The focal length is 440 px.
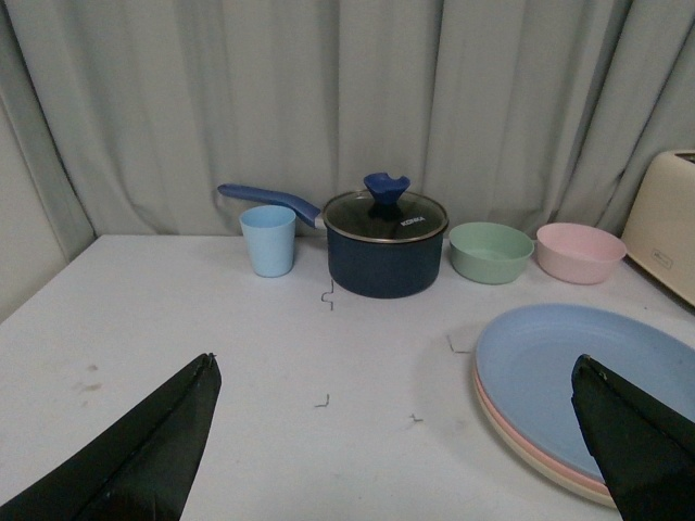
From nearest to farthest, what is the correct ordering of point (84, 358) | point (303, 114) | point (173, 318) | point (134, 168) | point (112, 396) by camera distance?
point (112, 396)
point (84, 358)
point (173, 318)
point (303, 114)
point (134, 168)

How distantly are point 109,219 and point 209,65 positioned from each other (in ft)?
1.026

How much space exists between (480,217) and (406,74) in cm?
24.9

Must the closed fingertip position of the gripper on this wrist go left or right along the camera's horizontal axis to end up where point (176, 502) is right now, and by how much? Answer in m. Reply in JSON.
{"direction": "left", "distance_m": 0.042}

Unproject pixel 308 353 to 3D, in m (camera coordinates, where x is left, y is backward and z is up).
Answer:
(0.042, -0.484, -0.096)

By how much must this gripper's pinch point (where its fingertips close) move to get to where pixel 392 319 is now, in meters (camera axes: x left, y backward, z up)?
(-0.047, -0.433, -0.044)

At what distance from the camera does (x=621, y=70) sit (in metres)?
0.548

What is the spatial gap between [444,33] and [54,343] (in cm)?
59.6

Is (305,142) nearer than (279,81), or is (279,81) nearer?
(279,81)

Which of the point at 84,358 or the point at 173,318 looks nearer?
the point at 84,358

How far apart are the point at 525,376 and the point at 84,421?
0.431 metres

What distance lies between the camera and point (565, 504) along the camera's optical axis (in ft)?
1.091

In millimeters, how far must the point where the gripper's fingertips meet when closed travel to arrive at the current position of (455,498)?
296

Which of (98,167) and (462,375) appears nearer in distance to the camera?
(462,375)

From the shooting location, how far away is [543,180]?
0.650 m

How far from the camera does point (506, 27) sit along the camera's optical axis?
20.65 inches

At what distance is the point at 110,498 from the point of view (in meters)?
0.063

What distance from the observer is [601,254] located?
0.636 meters

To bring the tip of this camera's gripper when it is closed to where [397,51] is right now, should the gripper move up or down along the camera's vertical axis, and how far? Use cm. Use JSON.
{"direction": "up", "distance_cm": 29.4}

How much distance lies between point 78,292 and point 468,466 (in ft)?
1.758

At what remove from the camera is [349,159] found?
24.63 inches

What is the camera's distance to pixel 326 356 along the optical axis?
1.569 ft

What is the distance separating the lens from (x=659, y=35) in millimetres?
522

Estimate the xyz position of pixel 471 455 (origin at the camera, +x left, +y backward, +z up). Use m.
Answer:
(-0.107, -0.371, -0.162)

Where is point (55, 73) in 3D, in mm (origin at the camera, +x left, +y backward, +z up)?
(376, -554, 250)

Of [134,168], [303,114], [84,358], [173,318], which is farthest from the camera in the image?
[134,168]

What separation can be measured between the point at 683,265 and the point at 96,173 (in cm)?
82.4
